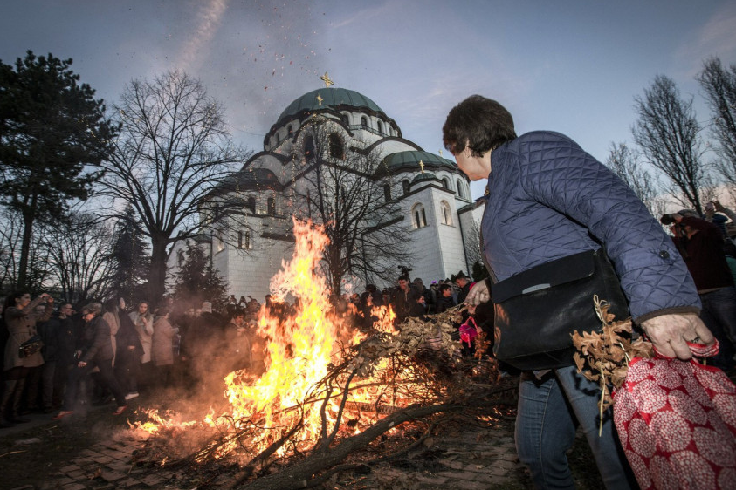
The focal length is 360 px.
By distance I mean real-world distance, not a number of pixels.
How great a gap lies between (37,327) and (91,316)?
118 centimetres

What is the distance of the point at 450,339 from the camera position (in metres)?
3.04

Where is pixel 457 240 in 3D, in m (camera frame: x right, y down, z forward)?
(9.22, -0.51, 37.49)

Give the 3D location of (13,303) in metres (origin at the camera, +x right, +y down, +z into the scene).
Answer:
(-7.30, 1.21, 7.48)

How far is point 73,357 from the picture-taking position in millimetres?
7988

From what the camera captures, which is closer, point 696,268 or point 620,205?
point 620,205

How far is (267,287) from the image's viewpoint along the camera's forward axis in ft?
129

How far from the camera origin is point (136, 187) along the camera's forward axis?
19649 mm

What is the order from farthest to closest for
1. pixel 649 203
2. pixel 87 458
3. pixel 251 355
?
pixel 649 203 → pixel 251 355 → pixel 87 458

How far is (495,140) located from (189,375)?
9.67m

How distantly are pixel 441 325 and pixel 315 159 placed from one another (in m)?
24.2

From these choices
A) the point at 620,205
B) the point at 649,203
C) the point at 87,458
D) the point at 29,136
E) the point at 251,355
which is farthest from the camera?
the point at 649,203

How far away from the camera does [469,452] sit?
386 cm

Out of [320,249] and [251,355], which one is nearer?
[251,355]

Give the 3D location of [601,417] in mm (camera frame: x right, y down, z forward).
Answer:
(967, 712, 1495)

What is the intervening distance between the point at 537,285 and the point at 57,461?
6.69 metres

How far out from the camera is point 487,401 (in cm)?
460

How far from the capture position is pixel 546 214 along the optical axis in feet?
6.00

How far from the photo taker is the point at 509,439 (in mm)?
4103

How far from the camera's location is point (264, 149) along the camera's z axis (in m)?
45.5

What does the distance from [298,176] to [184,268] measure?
16.2 meters

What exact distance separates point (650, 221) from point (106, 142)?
902 inches
